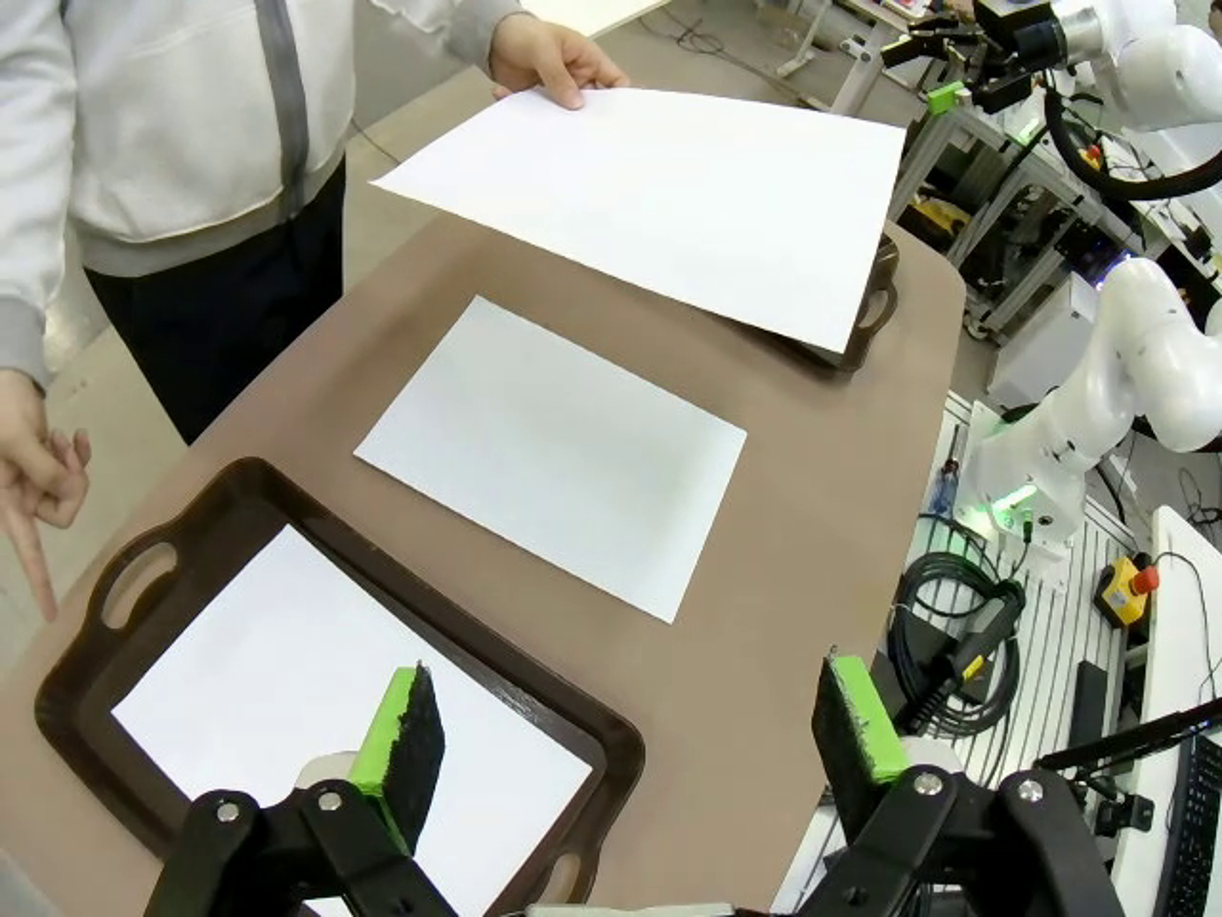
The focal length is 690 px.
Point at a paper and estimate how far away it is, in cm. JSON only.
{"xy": [527, 434], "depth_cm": 59.8}
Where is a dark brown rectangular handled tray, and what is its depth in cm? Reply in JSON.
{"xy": [249, 501], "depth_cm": 49.9}
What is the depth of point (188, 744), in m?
0.40
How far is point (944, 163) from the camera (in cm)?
253.2
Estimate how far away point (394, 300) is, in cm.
63.0
